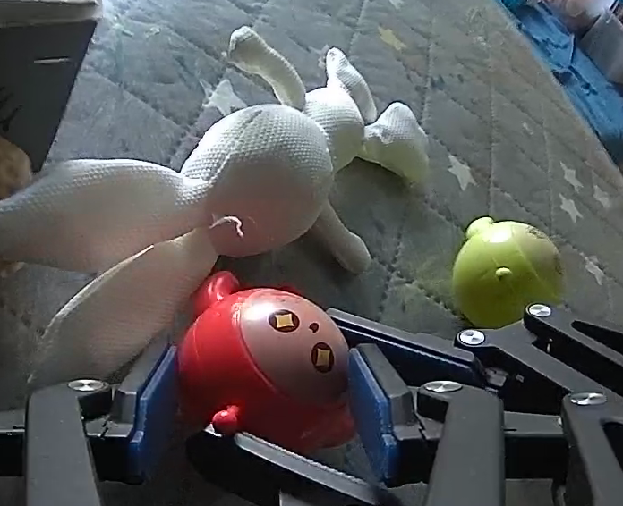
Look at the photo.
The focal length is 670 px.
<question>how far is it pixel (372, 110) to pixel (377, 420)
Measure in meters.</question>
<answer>0.236 m</answer>
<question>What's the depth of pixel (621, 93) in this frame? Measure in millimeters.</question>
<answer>1658 mm</answer>
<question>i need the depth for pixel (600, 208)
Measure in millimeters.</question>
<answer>445 mm</answer>
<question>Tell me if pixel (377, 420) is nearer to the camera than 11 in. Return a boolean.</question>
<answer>true</answer>
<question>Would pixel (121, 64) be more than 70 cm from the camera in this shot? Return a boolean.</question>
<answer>false</answer>
